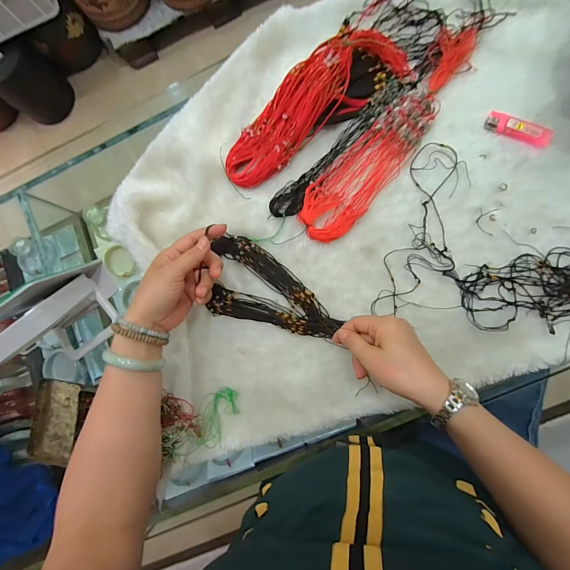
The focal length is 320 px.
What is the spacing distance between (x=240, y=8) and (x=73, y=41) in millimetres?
735

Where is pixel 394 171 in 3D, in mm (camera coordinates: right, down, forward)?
(147, -152, 425)

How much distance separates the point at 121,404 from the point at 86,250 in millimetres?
405

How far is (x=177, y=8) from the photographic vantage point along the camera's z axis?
1.29 m

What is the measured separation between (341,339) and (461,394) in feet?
0.43

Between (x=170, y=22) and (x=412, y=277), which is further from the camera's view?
(x=170, y=22)

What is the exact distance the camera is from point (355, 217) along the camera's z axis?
1.396 ft

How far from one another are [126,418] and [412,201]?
426 millimetres

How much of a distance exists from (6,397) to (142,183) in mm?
442

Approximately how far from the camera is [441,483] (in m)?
0.31

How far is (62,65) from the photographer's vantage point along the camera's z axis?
139.1 cm

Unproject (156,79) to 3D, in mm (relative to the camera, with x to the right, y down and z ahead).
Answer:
(-613, -981, 1517)

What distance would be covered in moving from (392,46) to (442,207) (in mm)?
217

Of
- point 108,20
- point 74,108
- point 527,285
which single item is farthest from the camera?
point 74,108

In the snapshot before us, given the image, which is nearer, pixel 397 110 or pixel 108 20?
pixel 397 110

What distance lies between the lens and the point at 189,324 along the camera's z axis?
44.7 centimetres

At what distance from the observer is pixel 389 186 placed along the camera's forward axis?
427 millimetres

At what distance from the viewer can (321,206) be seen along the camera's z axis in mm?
429

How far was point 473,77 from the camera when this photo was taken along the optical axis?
0.42 meters

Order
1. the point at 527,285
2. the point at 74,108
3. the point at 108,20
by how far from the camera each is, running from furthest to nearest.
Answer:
the point at 74,108
the point at 108,20
the point at 527,285

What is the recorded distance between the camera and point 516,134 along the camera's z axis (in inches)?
15.94

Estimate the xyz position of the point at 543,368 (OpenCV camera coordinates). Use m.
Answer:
(0.314, 0.102, 0.386)

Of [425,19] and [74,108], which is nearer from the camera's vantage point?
[425,19]
